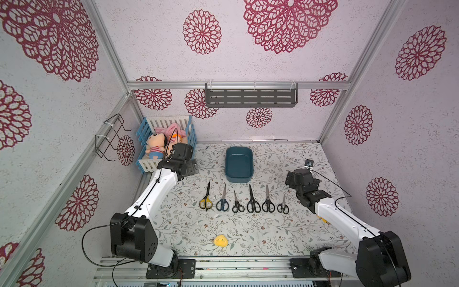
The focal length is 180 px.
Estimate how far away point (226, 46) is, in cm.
83.4
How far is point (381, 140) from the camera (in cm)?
79.7
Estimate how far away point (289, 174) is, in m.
0.82
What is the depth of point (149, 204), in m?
0.47
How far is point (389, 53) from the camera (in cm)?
75.2
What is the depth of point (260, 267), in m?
0.77
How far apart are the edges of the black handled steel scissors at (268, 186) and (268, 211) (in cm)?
13.8
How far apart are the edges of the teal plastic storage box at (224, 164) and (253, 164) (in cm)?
17.6
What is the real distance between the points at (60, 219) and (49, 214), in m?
0.09
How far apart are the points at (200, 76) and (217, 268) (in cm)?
93.1
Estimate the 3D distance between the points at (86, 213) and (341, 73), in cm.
136.9
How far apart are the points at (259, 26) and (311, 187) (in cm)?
71.3
